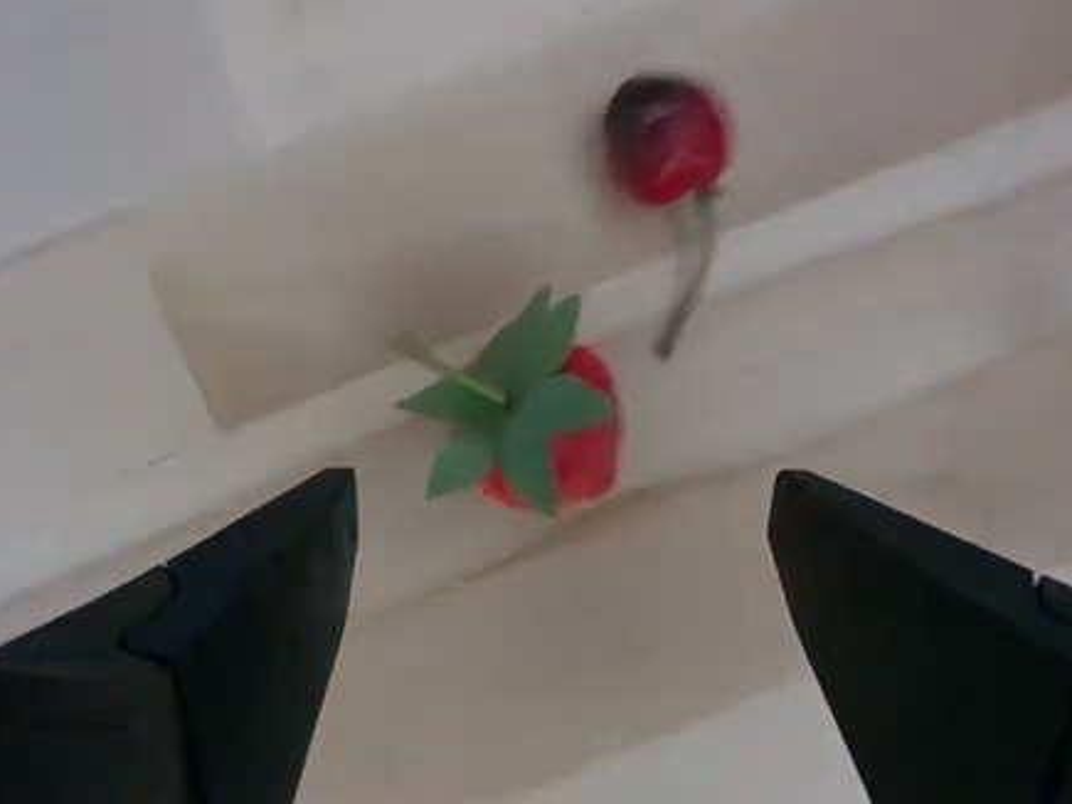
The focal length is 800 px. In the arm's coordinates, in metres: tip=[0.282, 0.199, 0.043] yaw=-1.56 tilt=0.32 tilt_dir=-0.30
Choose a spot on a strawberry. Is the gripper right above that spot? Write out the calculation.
Strawberry: at (536, 420)
Spot straight below the gripper: (517, 476)
Gap right in the picture ~ 0.003 m
Gap up in the picture ~ 0.009 m
Picture right, in the arm's axes = (cos(yaw), sin(yaw)) = (cos(-1.56), sin(-1.56)) = (0.011, -1.000)
Picture up, in the arm's axes = (-sin(yaw), cos(yaw)) = (1.000, 0.011)
Move = gap right * picture right + gap up * picture up = 0.003 * (0.011, -1.000) + 0.009 * (1.000, 0.011) = (0.009, -0.003) m
Goal = tip + move = (0.282, 0.199) + (0.009, -0.003) = (0.291, 0.196) m
Distance to move = sqrt(0.009**2 + (-0.003)**2) = 0.009 m
Lined up (within 0.02 m)? 0.009 < 0.02, so yes
